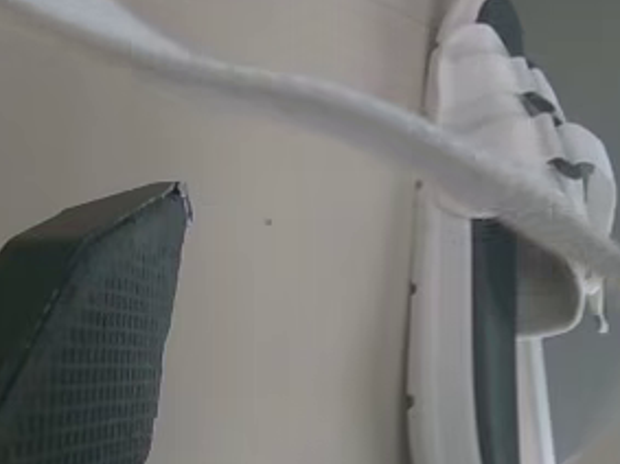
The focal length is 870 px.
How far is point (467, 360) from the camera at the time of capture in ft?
1.016

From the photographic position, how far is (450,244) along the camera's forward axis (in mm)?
331

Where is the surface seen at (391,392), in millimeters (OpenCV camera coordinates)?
(29, 57, 312)

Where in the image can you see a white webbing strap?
(259, 97)

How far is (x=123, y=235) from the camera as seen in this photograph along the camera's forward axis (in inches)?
3.35

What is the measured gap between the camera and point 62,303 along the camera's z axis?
0.072m

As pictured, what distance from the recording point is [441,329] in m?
0.313

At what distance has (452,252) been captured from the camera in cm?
32.9

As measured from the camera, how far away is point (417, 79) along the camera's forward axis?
0.400 metres

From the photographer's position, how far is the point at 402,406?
0.321 meters

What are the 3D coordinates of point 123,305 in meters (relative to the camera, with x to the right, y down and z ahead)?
(-0.017, 0.007, 0.084)
